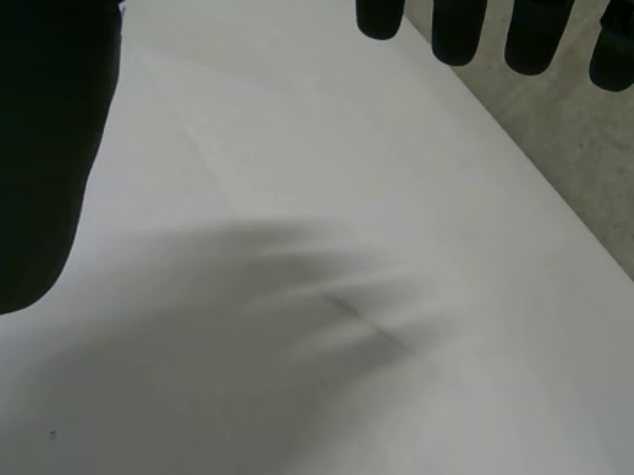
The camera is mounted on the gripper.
Q: What is the distance between point (254, 170) and the white table at (329, 399), measured point to point? Use cm.
A: 12.0
Q: Quick one: point (287, 167) or point (392, 423), which is farther out from the camera?
A: point (287, 167)
Q: Tell me the distance from the camera to point (510, 304). Use cm.
A: 35.2
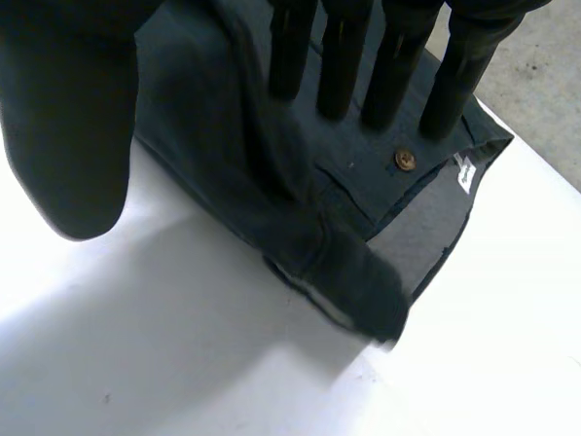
Q: What is the distance between point (448, 343) and point (279, 401), measured point to point? Use cm.
A: 11.8
Q: Quick one: point (162, 333) or point (448, 343), which is farther out from the camera?
A: point (448, 343)
Q: Tell me the distance from the camera to point (119, 402). Use cm.
A: 12.8
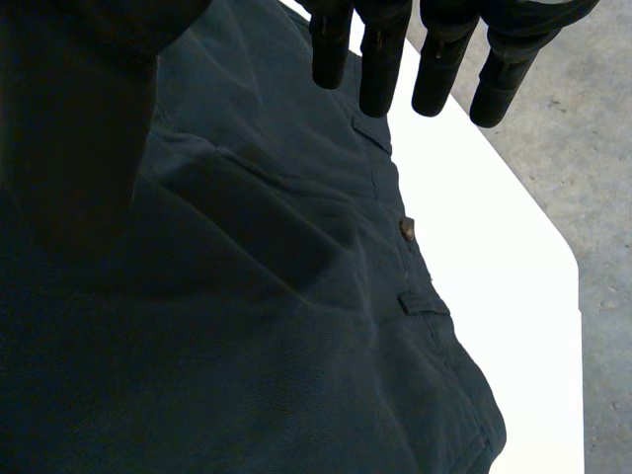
Q: What is the distance between the waistband button at (405, 230) and point (107, 264), measured point to point? Use cm.
A: 23.8
Q: Quick one: the waistband button at (405, 230) or point (280, 146), which is farther out from the camera?
A: waistband button at (405, 230)
Q: Tell me the distance from the camera to point (501, 290). Use cm.
A: 40.4
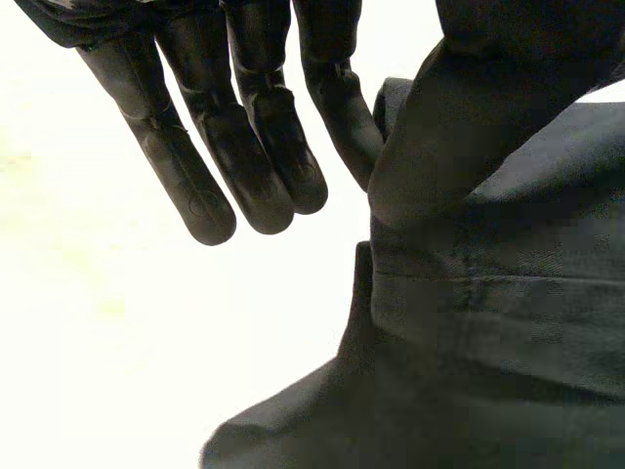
Q: What is the distance between point (41, 217) and point (98, 438), measured point to point? Use cm.
A: 26.3
Q: Quick one: point (109, 354) or point (270, 244), which is farther out from the camera?
A: point (270, 244)
Q: Tell me the distance from the camera to point (145, 201). Use cm.
A: 52.4
